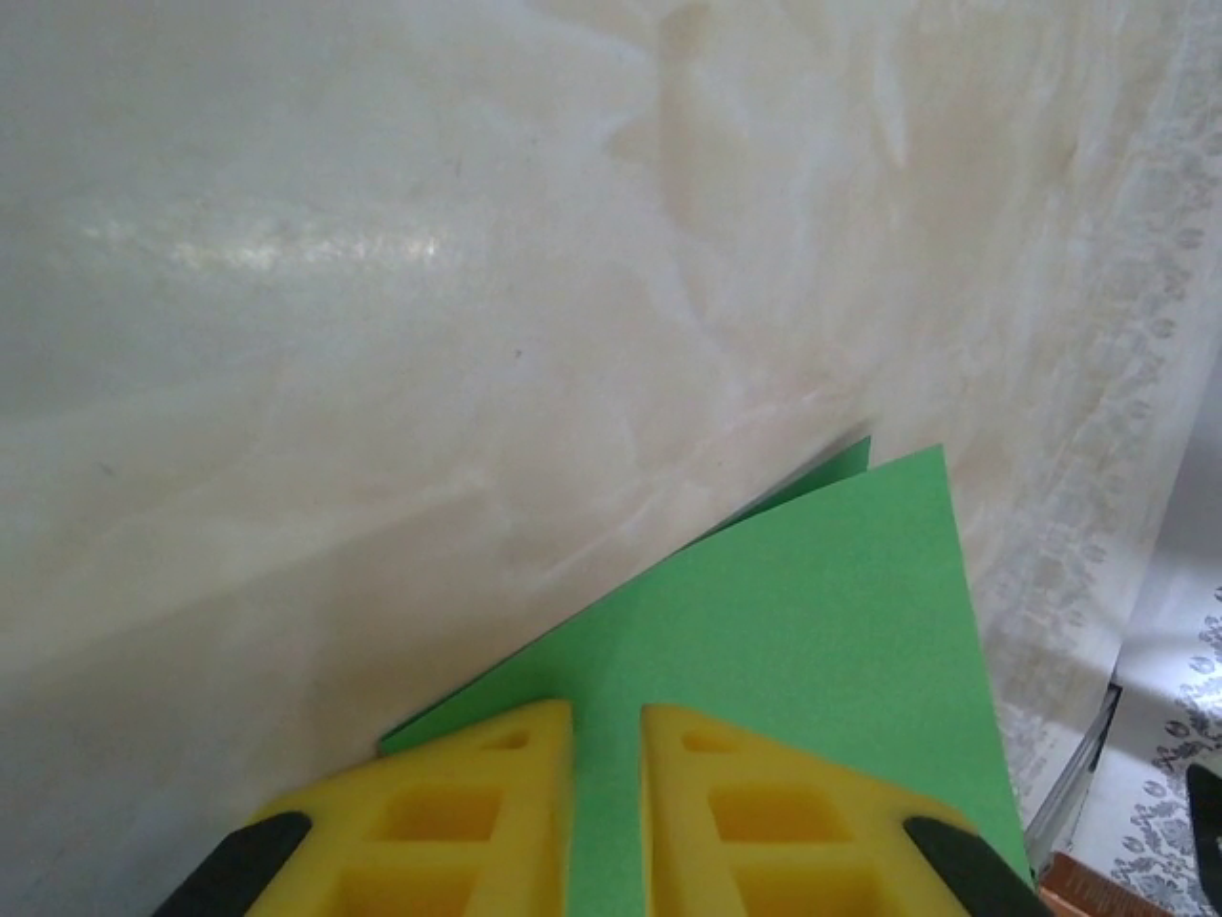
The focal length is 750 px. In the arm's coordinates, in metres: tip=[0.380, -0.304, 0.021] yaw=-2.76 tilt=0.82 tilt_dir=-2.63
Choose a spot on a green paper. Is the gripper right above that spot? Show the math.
Green paper: pixel (802, 629)
Going straight down, the gripper lands at: (587, 727)
Offset right in the image ≈ 0.044 m
Offset up in the image ≈ -0.004 m
Image right, in the arm's axes = (cos(yaw), sin(yaw)) = (cos(-2.76), sin(-2.76)) = (-0.928, -0.372)
Image up, in the arm's axes = (-sin(yaw), cos(yaw)) = (0.372, -0.928)
Move = offset right × image right + offset up × image up = 0.044 × (-0.928, -0.372) + (-0.004) × (0.372, -0.928) = (-0.042, -0.013) m
New position = tip + move = (0.380, -0.304) + (-0.042, -0.013) = (0.338, -0.317) m
Length of the move = √((-0.042)² + (-0.013)²) = 0.044 m
Lined up (within 0.02 m)? 0.044 ≥ 0.02, so no
